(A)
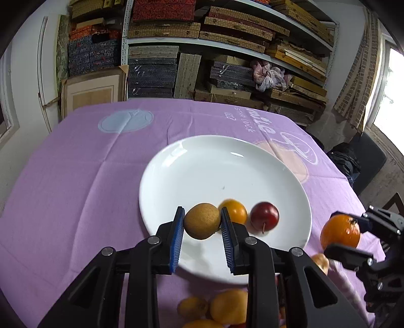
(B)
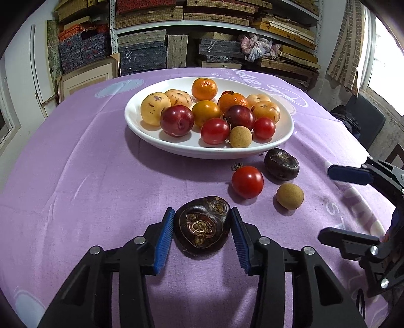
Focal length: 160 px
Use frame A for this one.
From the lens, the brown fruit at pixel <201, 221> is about 10.4 cm away.
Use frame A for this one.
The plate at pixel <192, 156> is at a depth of 27.1 cm.
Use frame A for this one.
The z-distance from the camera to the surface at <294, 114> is 122.0 cm.
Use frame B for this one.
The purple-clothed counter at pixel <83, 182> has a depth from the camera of 14.8 cm.
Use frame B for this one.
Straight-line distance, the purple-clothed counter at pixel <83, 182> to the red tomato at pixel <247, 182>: 18.5 cm.
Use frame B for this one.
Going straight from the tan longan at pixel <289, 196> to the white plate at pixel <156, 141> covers 13.5 cm.
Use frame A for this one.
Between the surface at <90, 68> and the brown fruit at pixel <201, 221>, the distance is 152.4 cm.
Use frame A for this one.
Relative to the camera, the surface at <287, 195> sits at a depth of 23.6 cm.
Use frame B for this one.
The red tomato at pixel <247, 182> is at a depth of 13.4 cm.
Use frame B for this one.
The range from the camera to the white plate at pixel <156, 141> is 14.0 cm.
